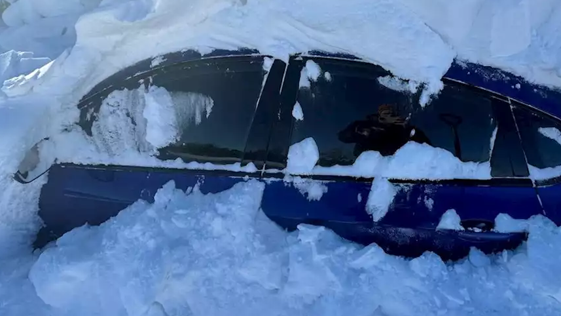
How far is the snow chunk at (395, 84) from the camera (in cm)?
204.7
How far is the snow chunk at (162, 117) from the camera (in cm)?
230.5
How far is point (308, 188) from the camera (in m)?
2.12
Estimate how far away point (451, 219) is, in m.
2.00
